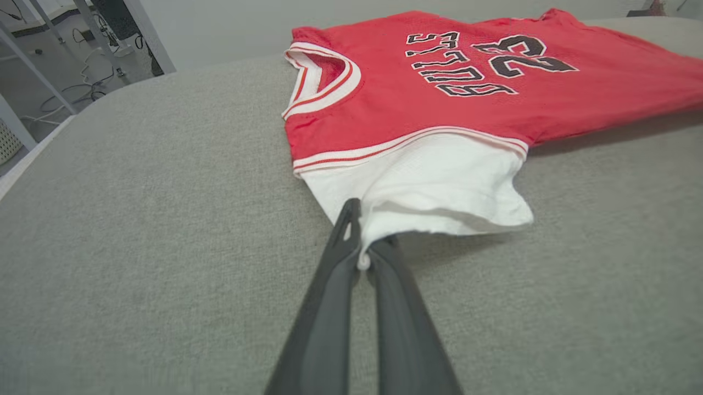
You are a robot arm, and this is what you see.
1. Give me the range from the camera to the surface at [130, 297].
15.7 cm.
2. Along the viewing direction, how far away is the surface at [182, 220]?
18.8 cm.
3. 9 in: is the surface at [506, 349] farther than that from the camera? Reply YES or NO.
NO.
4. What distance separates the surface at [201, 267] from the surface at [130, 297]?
4.4 cm.
